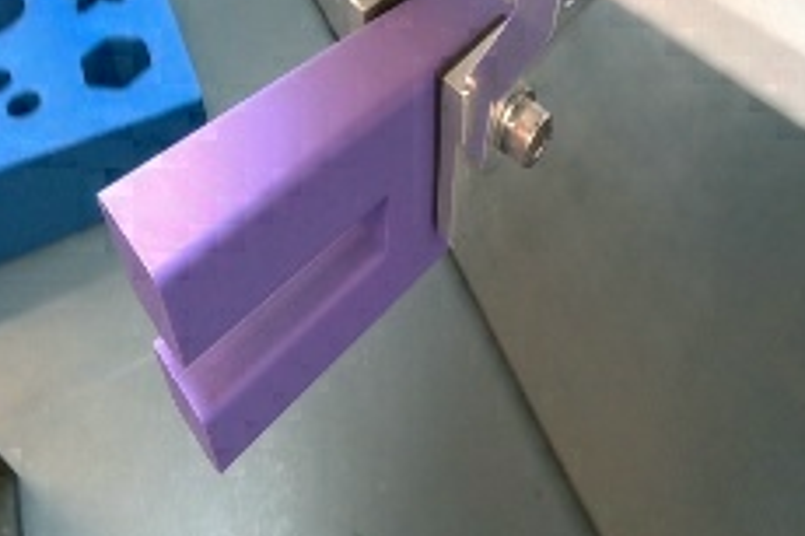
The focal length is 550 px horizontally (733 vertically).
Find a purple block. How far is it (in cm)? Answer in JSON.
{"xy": [260, 243], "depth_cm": 10.3}
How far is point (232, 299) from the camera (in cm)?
10.3
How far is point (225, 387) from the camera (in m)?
0.117
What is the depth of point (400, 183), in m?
0.128
